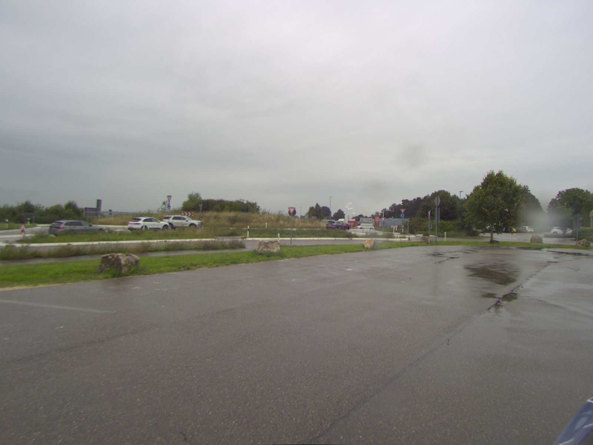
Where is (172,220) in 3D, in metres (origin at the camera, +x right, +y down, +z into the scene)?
(-15.51, -0.28, 46.28)

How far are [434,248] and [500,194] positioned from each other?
1440cm

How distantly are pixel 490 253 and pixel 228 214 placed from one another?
5079 cm

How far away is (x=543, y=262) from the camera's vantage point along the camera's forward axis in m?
12.7

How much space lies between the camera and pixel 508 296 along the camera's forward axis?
2771 centimetres

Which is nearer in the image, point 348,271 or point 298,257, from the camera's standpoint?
point 348,271

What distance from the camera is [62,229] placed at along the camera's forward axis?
2935 centimetres

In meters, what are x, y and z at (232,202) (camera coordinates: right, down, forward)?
(-11.95, -3.62, 69.53)

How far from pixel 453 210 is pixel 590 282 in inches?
2034

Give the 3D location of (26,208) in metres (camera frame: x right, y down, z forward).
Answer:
(-56.83, -2.84, 78.61)

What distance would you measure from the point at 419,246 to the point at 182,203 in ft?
188

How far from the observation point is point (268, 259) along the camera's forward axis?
11928 mm

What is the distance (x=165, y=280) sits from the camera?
7698 mm

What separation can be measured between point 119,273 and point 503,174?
2859 cm

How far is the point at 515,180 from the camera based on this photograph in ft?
89.7

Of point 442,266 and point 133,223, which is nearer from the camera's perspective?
point 442,266

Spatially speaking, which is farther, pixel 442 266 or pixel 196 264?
pixel 442 266

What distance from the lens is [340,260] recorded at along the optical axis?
1192cm

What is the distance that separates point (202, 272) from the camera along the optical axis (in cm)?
889

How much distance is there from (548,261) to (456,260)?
3.45 m

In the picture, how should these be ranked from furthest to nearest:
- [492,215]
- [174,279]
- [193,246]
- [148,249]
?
[492,215], [193,246], [148,249], [174,279]

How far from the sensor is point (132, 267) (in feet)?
28.3

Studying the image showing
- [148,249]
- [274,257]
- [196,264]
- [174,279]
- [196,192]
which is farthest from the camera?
[196,192]
